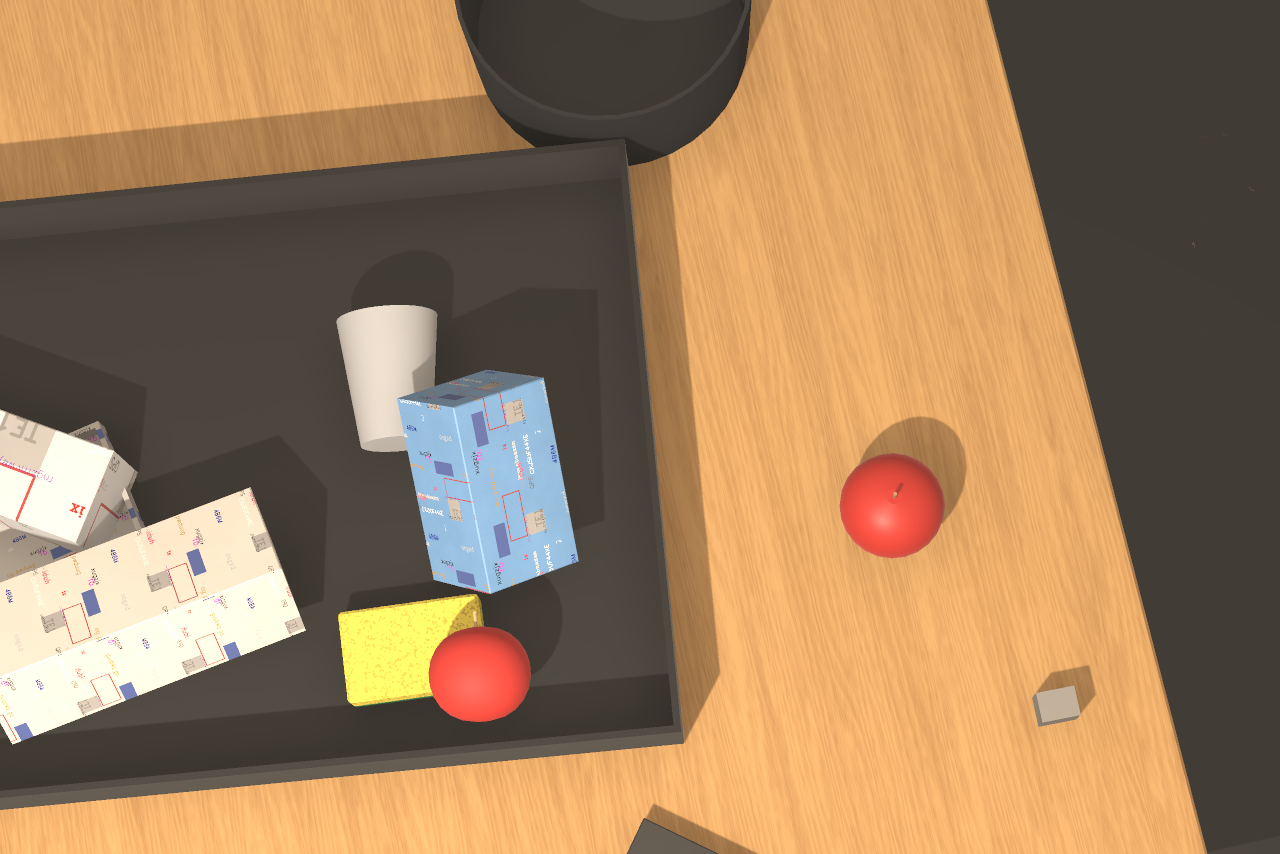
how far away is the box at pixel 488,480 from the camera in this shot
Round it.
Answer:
1.8 metres
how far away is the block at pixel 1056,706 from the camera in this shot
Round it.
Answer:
1.9 metres
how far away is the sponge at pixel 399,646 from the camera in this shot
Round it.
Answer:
1.9 metres
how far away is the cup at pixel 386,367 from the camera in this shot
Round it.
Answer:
1.9 metres
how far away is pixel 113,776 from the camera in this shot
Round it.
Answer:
1.9 metres
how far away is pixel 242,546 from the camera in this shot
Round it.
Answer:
1.9 metres
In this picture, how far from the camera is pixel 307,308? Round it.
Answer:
2.0 metres
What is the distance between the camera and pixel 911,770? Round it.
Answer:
1.9 metres
